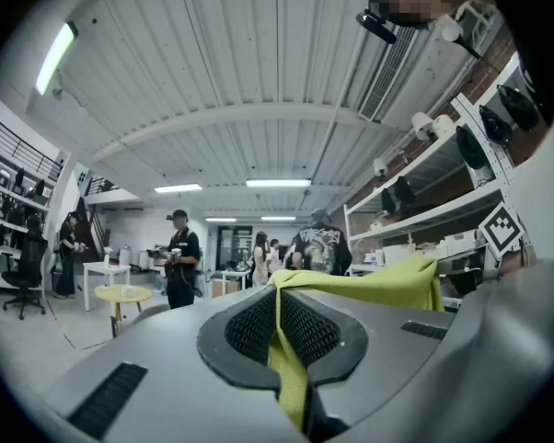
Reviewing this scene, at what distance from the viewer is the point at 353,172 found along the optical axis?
9.107 ft

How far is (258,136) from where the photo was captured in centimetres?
191.5

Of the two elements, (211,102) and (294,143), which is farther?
(294,143)

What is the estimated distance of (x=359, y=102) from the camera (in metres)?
1.249

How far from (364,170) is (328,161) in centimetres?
94.7

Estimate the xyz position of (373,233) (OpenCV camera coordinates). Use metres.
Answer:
(1.172, 0.159, 1.511)

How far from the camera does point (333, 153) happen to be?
2245 millimetres

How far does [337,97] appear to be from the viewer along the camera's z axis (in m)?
1.247

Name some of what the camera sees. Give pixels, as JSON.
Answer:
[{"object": "cloth", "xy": [363, 285]}]

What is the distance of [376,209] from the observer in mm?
1934

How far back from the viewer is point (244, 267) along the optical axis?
13.575 feet

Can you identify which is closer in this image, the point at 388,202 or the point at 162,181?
the point at 388,202

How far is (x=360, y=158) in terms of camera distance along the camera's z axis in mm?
2328

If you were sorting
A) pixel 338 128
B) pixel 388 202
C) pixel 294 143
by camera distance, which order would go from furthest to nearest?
pixel 294 143 → pixel 338 128 → pixel 388 202

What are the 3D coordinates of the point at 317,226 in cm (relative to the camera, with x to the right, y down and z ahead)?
(39.5, 5.0, 131.6)

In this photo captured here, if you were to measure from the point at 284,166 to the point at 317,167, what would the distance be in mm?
656

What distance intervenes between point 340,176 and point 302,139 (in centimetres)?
147.2

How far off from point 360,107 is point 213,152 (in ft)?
7.779
